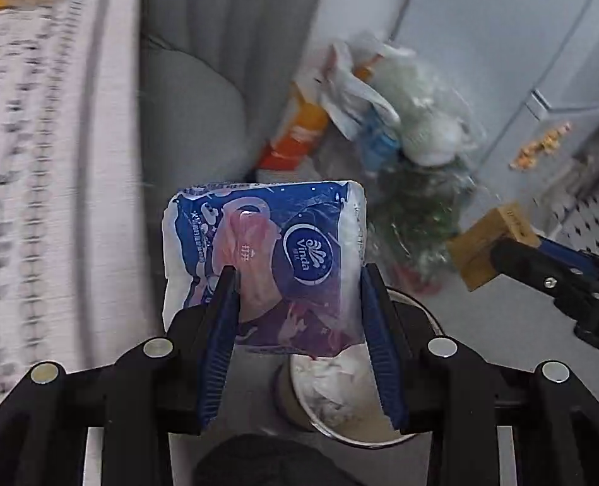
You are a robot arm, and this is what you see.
(1) How far does the camera sit from the spot at <241, 233>? I need it in cm. Number only.
Solution: 12.7
(2) Along the viewing direction, how far away is the spot at <451, 282>? I need it in cm. Number only.
Solution: 106.9
(3) Where along the depth axis is the round white trash bin at <348, 398>, counting from the camera? I need it in cm. Number only.
Solution: 70.0
(4) Roughly how far is the box at <486, 244> from the round white trash bin at <348, 398> in the actual scene? I need it in cm. Number only.
Solution: 58.8
(5) Is the box at <486, 244> in excess of 40 centimeters from the lens?
Solution: no
(6) Does the spot at <193, 401> sit beyond the 4.6 centimeters mark from the camera?
Solution: yes
(7) Range to the spot at <464, 246>? I need it in cm. Number only.
Solution: 20.5
